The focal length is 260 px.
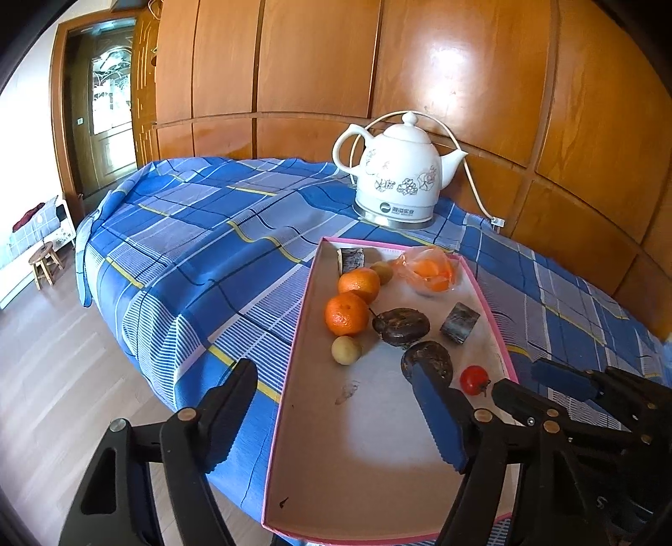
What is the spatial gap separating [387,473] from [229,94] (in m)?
0.995

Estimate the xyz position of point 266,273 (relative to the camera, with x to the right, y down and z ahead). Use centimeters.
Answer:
(-7.9, -2.3, 29.3)

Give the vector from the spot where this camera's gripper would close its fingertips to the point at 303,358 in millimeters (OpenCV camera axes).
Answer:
(-24, 20, 78)

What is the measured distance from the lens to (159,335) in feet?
0.703

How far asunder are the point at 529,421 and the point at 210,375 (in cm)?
23.1

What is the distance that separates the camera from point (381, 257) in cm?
31.9

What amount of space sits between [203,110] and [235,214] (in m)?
0.697

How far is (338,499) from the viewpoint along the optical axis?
0.420 feet

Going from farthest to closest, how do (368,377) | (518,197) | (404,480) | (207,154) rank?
(207,154)
(518,197)
(368,377)
(404,480)

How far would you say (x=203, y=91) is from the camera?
2.140ft

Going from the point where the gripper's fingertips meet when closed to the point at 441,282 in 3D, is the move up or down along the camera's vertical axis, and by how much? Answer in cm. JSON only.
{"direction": "up", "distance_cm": 4.6}

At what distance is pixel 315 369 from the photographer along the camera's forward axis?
20.5 centimetres

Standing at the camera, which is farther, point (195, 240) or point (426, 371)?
point (195, 240)

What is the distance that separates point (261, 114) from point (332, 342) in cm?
74.4

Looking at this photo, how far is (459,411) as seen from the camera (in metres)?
0.075

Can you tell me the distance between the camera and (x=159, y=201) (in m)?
0.475

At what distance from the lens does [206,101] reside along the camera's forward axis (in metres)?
0.671

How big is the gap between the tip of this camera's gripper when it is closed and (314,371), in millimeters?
80

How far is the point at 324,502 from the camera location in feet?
0.411

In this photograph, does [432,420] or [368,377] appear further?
[368,377]

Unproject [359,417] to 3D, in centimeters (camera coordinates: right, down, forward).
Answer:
(1.9, 9.3, 17.6)

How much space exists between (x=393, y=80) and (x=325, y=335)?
1.864 feet

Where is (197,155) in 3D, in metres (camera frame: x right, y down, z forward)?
(-0.562, -0.568, 0.849)

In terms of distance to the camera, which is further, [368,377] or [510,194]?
[510,194]

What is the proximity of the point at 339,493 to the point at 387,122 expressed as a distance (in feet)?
2.143

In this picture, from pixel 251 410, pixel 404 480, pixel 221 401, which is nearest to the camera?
pixel 221 401

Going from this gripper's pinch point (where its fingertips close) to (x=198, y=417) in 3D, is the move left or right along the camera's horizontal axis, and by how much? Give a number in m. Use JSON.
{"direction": "left", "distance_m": 0.044}
